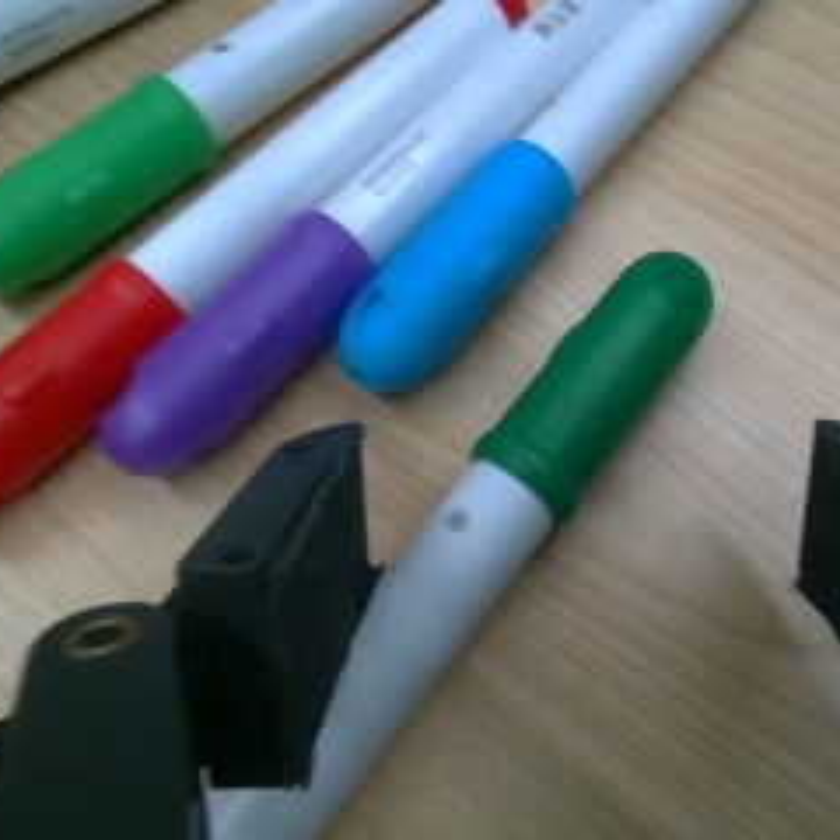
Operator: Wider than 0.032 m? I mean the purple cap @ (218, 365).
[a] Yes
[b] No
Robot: b
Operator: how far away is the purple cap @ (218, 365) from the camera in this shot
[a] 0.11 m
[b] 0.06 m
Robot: a
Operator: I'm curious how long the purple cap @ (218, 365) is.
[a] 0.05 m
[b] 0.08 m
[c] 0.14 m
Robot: a
